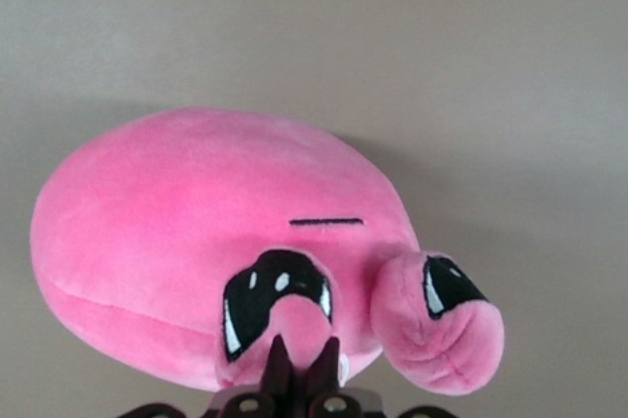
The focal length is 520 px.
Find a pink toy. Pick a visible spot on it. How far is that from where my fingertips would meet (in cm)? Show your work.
Where the fingertips would meet: pixel (304, 385), depth ≈ 16.4 cm
Pink toy: pixel (201, 234), depth ≈ 21.4 cm
Ahead = object depth − fingertip depth = 21.4 − 16.4 = 5.0 cm
Right of the fingertips ≈ -4.6 cm
Down from the fingertips ≈ -4.4 cm
Distance = √(ahead² + right² + down²) = √(5.0² + (-4.6)² + (-4.4)²) = 8.1 cm
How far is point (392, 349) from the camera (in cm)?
20.5
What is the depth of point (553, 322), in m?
0.43
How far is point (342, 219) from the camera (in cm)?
22.2
